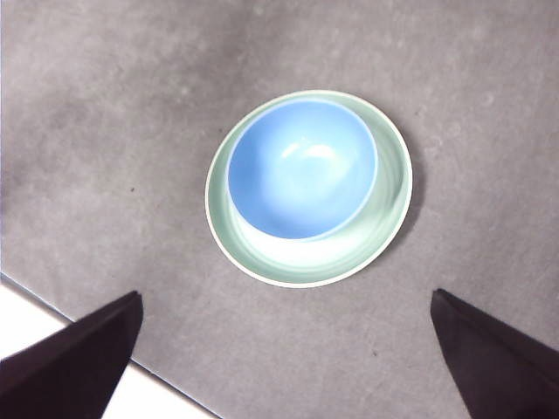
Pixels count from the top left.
* **sideways move to the blue bowl at pixel x=303, y=168:** 17 mm to the right
* **the green plate at pixel x=288, y=263 distance from fingertips:** 255 mm
* **forward reach from the jaw tips to the blue bowl at pixel x=303, y=168:** 288 mm
